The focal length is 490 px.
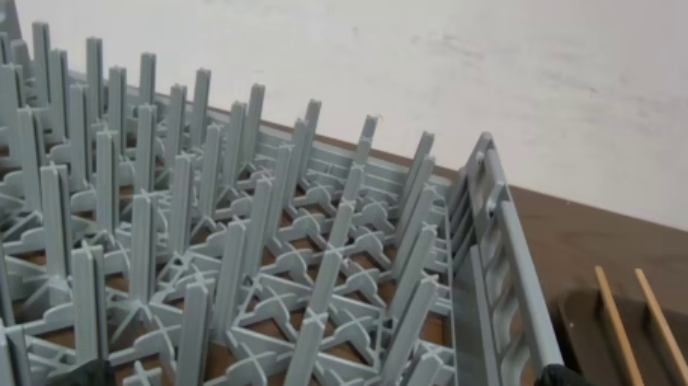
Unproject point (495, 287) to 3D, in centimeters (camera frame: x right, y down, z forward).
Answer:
(9.4, 5.9, 30.4)

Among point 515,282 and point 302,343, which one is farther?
point 515,282

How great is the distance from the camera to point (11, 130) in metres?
0.40

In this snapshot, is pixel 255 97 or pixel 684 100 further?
pixel 684 100

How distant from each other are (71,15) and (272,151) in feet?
1.01

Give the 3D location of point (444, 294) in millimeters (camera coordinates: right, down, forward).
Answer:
(78, 80, 384)

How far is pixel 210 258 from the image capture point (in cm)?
34.6

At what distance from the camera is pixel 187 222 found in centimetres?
33.1

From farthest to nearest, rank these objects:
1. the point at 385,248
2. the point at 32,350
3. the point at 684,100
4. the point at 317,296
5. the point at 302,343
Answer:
the point at 684,100
the point at 385,248
the point at 317,296
the point at 32,350
the point at 302,343

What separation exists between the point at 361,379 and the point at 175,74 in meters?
0.47

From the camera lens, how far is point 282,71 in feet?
1.94

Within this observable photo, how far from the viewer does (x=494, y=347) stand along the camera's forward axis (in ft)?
0.90

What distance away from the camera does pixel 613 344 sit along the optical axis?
0.40m

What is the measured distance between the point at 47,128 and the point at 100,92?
0.221ft

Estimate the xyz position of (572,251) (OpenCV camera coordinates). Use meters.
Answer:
(0.240, 0.061, 0.520)

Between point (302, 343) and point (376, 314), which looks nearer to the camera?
point (302, 343)

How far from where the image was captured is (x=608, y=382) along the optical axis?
0.35 m

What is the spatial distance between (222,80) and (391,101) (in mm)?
207

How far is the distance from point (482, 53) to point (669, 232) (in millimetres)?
332

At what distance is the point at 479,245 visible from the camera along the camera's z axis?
36.1 cm

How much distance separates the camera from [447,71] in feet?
1.89

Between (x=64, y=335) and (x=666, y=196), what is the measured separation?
0.67 meters

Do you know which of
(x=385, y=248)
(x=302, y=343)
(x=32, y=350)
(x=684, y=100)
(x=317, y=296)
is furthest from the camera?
(x=684, y=100)
